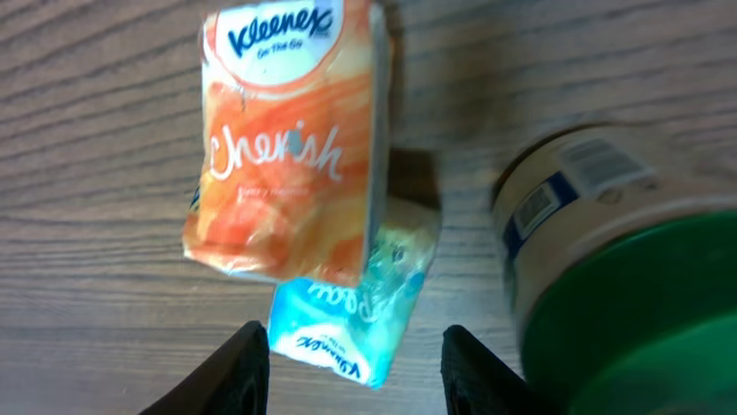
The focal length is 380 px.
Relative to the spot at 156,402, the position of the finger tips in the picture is higher.
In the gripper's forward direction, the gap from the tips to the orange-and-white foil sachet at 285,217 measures 1.1 centimeters.
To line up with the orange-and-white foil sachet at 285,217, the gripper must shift left.
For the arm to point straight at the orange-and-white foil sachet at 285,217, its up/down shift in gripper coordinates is 3.0 centimeters up.
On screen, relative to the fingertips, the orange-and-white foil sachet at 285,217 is higher.
